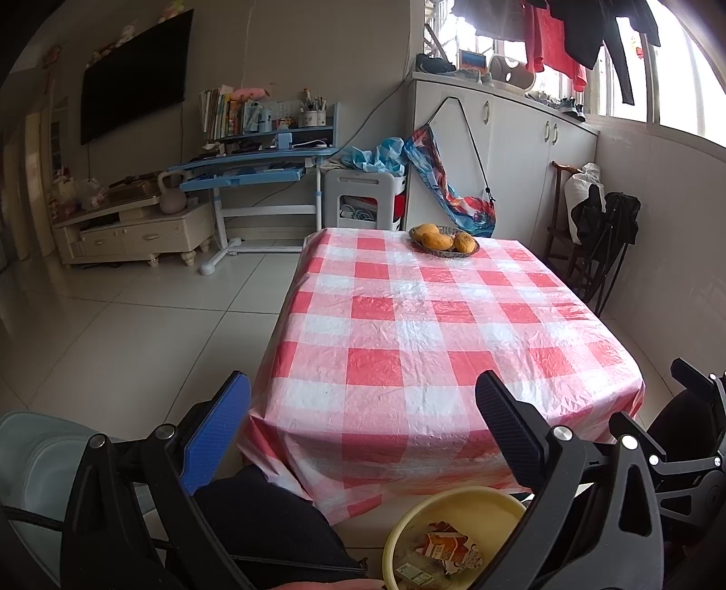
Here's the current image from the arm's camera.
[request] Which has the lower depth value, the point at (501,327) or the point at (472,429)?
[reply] the point at (472,429)
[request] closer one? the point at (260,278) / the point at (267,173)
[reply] the point at (267,173)
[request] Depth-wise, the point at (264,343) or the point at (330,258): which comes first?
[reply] the point at (330,258)
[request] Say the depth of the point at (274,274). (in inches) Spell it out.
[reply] fifty-two inches
